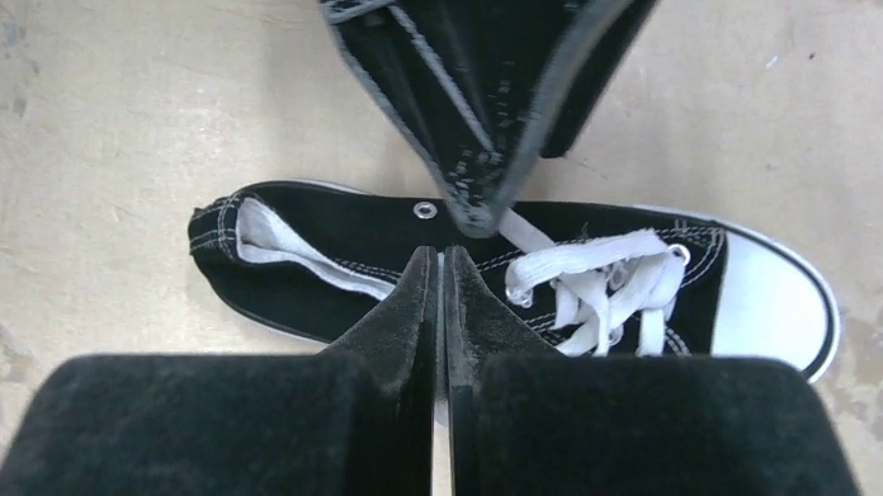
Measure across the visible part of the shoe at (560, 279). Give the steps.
Actual span ≈ 24.5 cm
Opposite edges: (192, 251), (835, 301)
Apparent span = √((835 - 192)² + (301 - 251)²) = 645 px
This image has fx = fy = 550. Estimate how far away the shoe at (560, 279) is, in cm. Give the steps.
Depth = focal length · actual span / apparent span = 550 · 24.5 / 645 = 20.9 cm
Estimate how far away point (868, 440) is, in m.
0.242
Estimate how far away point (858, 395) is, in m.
0.245
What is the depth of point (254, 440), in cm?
3.1
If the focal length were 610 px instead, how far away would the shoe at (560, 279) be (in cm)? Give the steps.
Depth = focal length · actual span / apparent span = 610 · 24.5 / 645 = 23.2 cm
